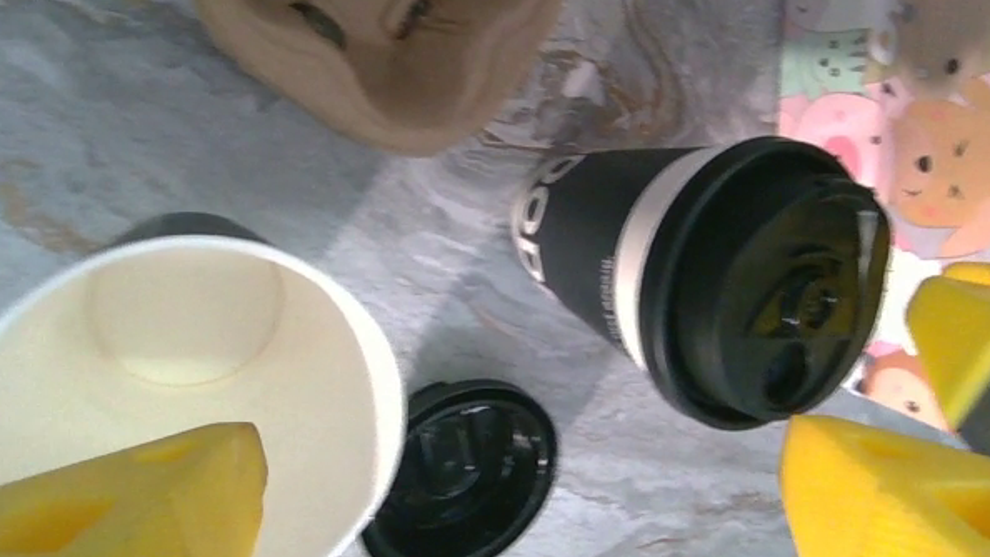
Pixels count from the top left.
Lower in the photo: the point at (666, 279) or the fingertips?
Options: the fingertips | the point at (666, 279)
the fingertips
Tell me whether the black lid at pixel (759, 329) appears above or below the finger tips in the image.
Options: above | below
above
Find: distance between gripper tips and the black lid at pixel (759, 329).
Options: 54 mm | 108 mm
108 mm
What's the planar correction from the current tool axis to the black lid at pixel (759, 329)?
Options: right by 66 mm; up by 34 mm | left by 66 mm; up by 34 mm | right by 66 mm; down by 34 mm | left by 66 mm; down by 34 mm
right by 66 mm; down by 34 mm
